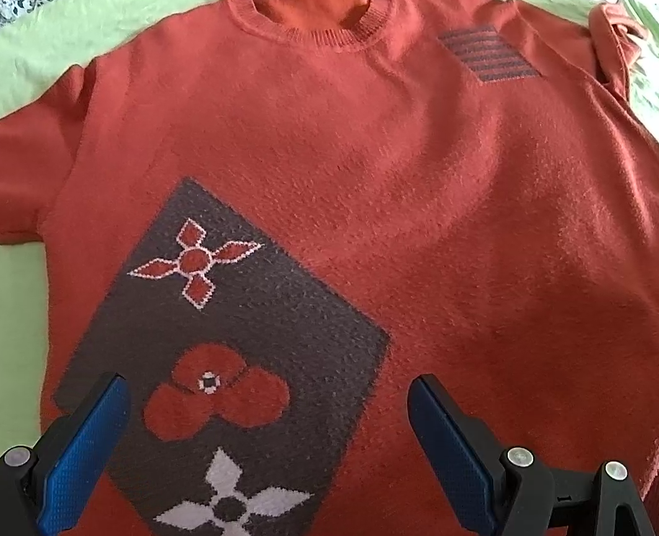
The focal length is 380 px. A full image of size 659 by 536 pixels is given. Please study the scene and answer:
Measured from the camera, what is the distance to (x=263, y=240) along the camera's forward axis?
0.207 meters

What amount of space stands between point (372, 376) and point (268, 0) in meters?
0.348

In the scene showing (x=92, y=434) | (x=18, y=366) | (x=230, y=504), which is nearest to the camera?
(x=92, y=434)

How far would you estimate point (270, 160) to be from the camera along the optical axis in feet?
0.777

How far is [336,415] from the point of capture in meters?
0.166

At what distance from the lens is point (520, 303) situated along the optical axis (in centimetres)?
18.7

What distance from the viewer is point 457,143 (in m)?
0.248

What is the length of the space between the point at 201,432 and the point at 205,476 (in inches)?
0.84

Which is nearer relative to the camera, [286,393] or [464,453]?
[464,453]

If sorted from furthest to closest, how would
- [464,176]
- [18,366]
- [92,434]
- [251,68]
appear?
1. [251,68]
2. [464,176]
3. [18,366]
4. [92,434]

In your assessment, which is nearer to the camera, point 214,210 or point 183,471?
point 183,471

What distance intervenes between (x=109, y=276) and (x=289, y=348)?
110mm

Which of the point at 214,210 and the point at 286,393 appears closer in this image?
the point at 286,393

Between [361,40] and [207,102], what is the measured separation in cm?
16.0

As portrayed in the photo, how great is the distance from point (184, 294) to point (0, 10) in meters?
0.534

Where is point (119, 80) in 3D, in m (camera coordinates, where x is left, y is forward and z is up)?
(0.173, 0.264, 0.164)

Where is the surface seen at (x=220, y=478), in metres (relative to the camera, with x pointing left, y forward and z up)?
(0.046, 0.150, -0.095)

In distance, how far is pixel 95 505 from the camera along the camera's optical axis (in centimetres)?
13.7

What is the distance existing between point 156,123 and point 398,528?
0.296 metres

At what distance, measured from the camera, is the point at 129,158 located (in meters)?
0.235

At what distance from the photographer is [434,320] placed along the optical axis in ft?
0.618

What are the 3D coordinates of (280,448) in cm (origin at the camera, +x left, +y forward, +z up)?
(2.0, 15.8, -8.1)

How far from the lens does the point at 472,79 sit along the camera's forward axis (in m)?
0.281
